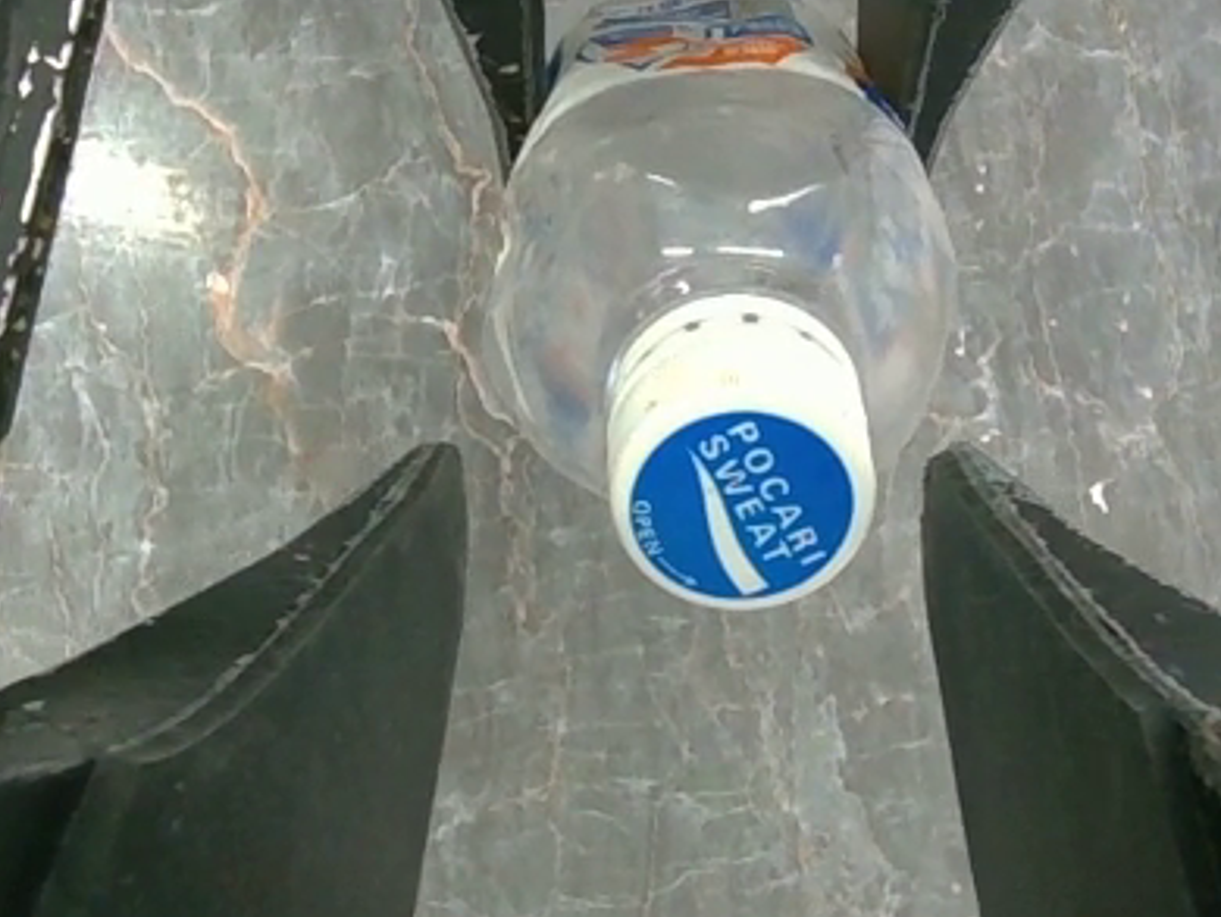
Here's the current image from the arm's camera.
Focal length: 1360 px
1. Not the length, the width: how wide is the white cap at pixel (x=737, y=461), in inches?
1.1 in
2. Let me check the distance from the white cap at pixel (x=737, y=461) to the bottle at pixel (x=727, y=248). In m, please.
0.036 m
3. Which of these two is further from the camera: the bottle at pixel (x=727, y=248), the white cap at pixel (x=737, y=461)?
The bottle
